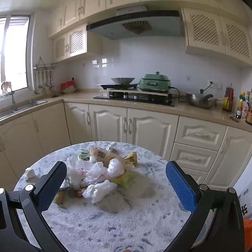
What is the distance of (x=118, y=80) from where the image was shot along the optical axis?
107.3cm

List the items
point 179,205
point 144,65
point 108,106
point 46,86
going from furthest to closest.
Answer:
point 46,86 → point 144,65 → point 108,106 → point 179,205

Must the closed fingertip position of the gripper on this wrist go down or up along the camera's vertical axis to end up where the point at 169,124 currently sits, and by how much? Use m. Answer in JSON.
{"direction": "up", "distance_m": 0.044}

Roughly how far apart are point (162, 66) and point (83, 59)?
1.161 metres

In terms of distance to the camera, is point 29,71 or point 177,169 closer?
point 177,169

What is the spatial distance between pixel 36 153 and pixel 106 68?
1372 mm

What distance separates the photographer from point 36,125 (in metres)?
0.960

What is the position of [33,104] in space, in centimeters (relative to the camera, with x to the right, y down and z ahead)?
(-113.8, -28.2, 113.3)

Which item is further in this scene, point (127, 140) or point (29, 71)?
point (29, 71)

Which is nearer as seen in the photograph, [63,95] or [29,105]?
[29,105]

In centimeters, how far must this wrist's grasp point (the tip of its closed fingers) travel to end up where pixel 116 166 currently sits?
18.4

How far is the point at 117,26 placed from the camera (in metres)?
0.884

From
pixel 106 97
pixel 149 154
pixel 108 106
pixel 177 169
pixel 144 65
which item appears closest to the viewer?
pixel 177 169

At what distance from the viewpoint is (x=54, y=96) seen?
146.6 centimetres

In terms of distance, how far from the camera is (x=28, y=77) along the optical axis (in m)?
1.180

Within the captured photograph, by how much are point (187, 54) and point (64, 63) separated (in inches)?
71.42

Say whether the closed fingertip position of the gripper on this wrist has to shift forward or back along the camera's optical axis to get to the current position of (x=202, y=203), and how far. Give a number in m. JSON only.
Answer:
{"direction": "back", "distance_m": 0.077}

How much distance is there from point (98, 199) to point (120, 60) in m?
1.499

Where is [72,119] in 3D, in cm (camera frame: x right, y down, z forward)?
(-60.1, -7.8, 126.6)

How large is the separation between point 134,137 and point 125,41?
1.179 metres

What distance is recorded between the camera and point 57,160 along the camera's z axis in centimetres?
39.6

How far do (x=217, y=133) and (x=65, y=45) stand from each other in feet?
6.504

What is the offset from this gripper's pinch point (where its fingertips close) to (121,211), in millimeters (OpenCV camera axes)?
(5, 173, 111)

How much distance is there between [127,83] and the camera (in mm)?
1092

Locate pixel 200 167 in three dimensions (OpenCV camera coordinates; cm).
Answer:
(65.3, 35.2, 83.7)

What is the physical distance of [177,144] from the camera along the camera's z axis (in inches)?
34.20

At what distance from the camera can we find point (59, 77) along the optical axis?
62.93 inches
